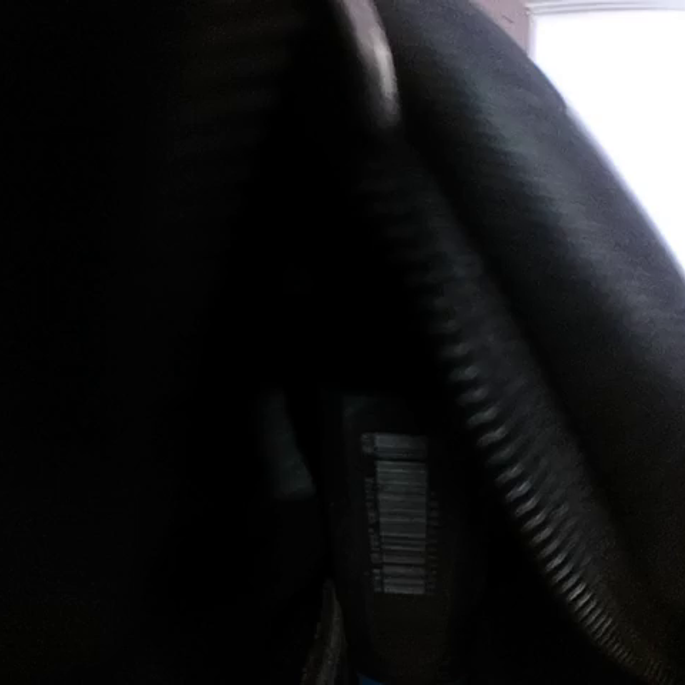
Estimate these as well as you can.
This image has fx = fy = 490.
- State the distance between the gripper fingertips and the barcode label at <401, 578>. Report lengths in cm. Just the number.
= 2.4
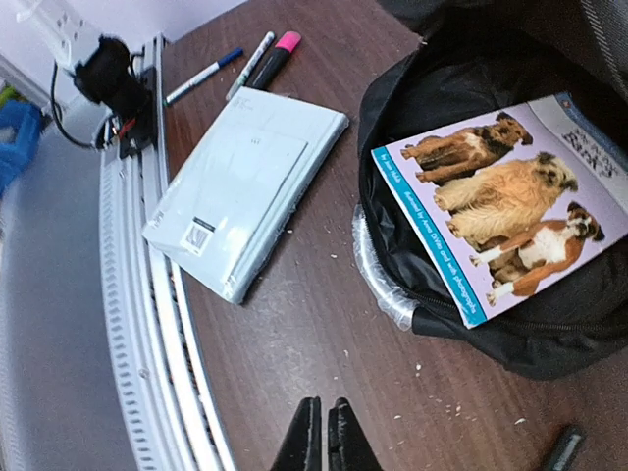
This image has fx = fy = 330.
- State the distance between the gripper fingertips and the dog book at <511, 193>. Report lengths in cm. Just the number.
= 19.5
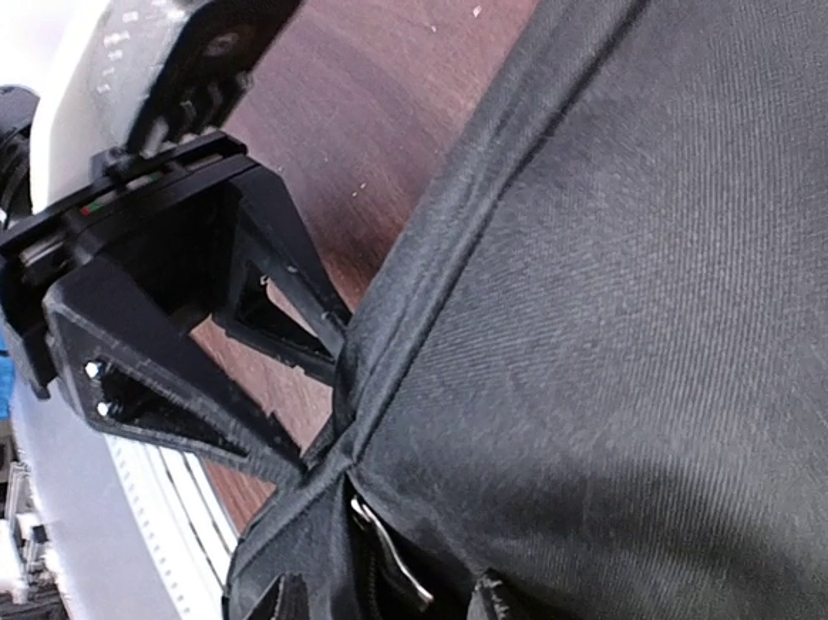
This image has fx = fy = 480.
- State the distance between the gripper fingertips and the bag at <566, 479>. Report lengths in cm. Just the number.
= 4.4
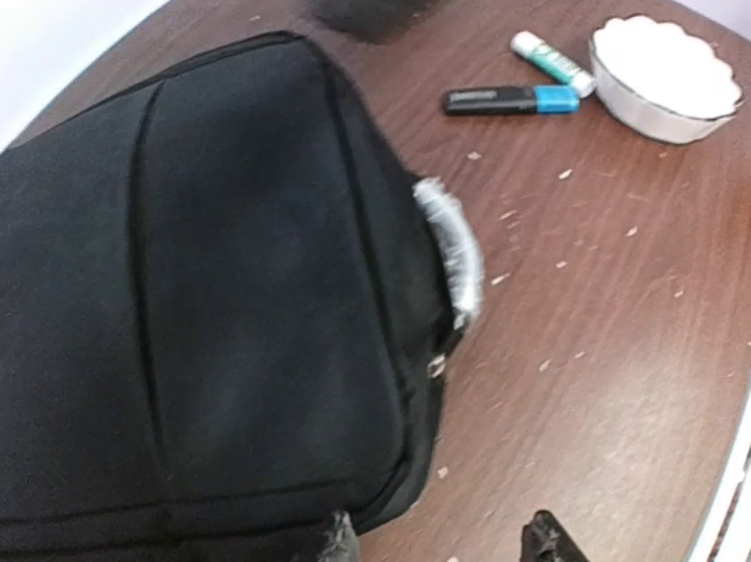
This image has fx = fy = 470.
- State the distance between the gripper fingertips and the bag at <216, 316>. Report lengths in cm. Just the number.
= 12.9
